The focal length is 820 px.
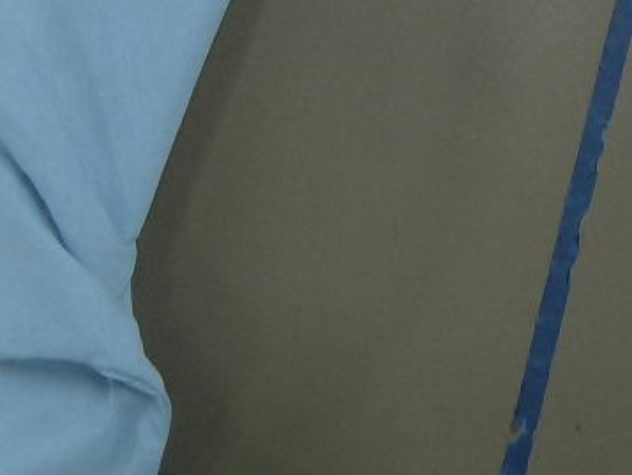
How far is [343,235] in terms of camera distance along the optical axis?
31.8cm

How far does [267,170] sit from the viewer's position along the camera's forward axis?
0.317m

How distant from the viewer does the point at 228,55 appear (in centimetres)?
31.7

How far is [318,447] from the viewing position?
32.0 centimetres

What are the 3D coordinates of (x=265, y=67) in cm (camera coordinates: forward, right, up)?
(31.7, -2.0, 6.6)

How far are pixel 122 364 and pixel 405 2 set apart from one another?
171mm

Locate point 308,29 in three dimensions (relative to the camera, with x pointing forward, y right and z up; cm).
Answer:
(31.6, -0.3, 8.1)

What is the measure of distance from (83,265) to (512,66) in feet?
0.593

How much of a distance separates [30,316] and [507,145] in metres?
0.191

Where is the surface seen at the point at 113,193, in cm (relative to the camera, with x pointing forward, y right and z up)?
(31.2, -7.5, 1.7)

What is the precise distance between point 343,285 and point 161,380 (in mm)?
75

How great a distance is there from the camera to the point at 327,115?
1.039ft

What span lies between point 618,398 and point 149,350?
0.603ft

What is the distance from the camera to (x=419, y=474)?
320 mm

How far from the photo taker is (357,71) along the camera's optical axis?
31.6 centimetres

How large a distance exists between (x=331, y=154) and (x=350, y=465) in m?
0.120

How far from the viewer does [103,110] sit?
1.032 ft

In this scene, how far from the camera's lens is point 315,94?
317 mm
